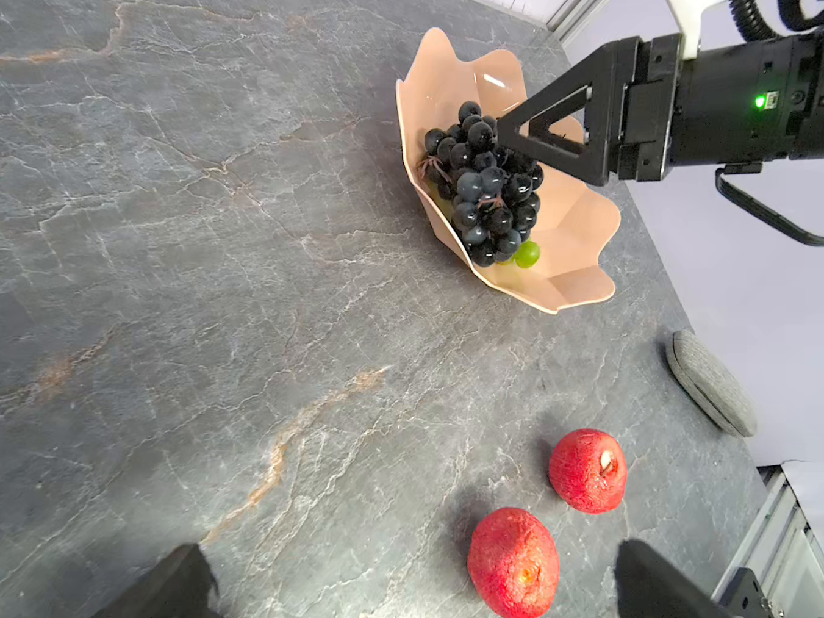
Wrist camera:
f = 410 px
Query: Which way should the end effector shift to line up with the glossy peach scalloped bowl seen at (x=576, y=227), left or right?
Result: right
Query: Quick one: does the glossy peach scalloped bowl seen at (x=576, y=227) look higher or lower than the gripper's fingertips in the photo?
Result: higher
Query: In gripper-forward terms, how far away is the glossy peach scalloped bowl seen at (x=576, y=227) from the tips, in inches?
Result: 13.8 inches
